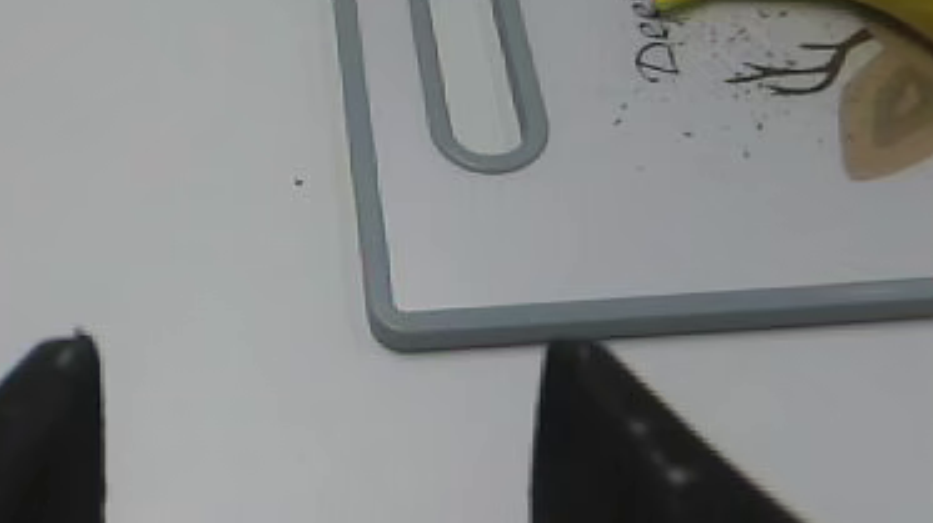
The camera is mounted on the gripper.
Prompt: How far must I push the gripper forward so the fingertips line up with the board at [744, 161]?
Response: 273 millimetres.

Prompt: Relative to the TCP, is the board off to the right?
Response: Yes.

